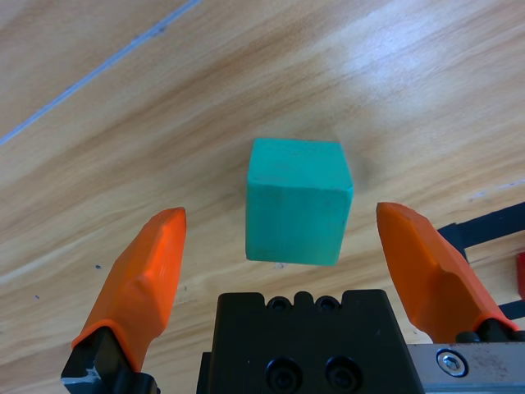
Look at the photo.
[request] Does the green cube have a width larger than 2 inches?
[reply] No.
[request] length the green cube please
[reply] Measured end to end, the green cube is approximately 2.2 inches.
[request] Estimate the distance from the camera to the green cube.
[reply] From the lens, the green cube is about 4.8 inches away.
